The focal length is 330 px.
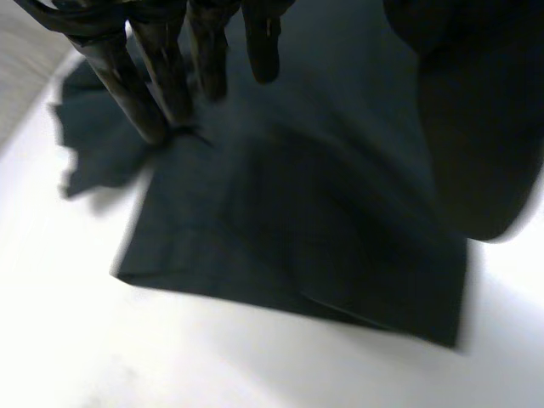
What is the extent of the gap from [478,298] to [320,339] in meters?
0.095

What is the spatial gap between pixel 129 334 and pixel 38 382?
0.112 m

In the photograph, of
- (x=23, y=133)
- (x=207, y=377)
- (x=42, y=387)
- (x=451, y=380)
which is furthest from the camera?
(x=23, y=133)

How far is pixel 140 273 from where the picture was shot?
0.297 m

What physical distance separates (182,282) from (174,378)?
0.071m

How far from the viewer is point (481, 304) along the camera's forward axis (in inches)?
7.14

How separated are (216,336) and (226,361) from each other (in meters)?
0.019

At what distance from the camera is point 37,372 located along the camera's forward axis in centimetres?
31.0

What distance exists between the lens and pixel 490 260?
18.7 centimetres

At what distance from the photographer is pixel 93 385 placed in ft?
0.906

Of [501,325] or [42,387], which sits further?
[42,387]

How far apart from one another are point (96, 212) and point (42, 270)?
93 millimetres

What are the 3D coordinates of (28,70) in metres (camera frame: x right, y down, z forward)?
(-0.460, -0.258, 0.623)

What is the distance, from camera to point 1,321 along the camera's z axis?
1.216 feet

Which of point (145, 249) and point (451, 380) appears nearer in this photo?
point (451, 380)

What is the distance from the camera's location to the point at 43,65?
0.638m

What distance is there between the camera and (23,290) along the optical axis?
1.236 ft

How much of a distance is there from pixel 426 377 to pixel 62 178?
46.7 centimetres

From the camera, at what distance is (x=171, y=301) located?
10.71 inches

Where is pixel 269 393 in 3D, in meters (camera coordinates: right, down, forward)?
(-0.002, 0.121, 0.214)

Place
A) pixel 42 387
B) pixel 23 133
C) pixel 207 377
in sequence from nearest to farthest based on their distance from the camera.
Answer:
pixel 207 377
pixel 42 387
pixel 23 133

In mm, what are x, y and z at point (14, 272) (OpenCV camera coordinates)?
(-314, 80, 402)

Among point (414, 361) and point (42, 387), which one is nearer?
point (414, 361)
